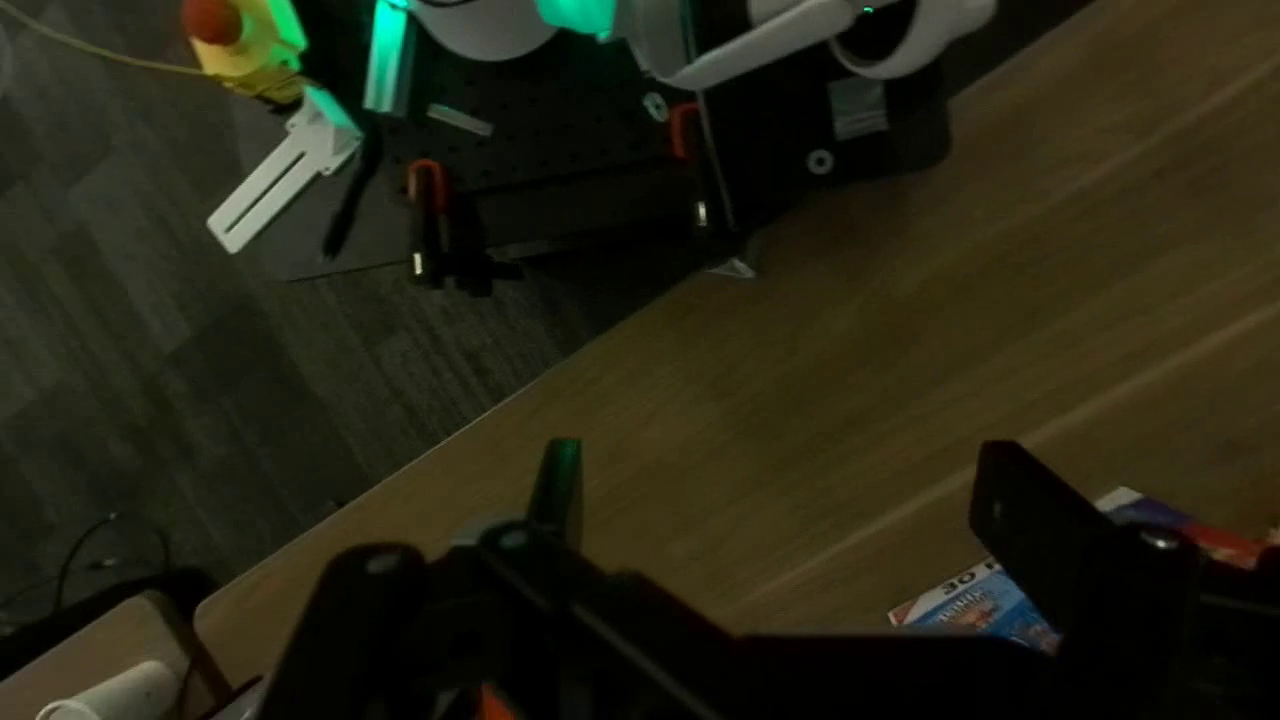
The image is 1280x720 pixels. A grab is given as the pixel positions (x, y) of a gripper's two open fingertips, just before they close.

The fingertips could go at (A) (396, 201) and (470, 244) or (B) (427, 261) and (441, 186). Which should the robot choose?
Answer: A

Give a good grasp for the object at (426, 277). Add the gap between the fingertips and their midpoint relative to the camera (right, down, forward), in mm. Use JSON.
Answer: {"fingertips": [[399, 228], [469, 220]], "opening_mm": 66, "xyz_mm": [-177, -118, 621]}

